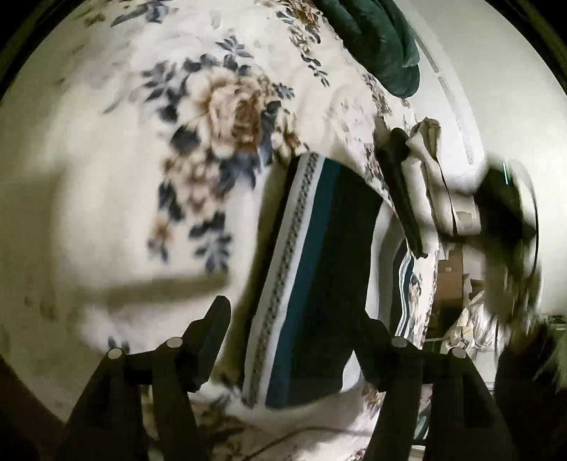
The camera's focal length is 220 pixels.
How much distance separates the camera from the surface at (295, 241)? (Unit: metres)
=> 0.18m
Estimate the distance that separates the surface at (334, 227) and the surface at (434, 318). (Unit: metres)
=> 1.97m
Taking 0.2m as the threshold, is the surface at (125, 327) beyond it from the camera?
=> No
The surface at (334, 227) is how far from the camera? (Unit: metres)
=> 0.21m
Which of the surface at (434, 318) or the surface at (337, 131) is the shorter distance from the camera?
=> The surface at (337, 131)
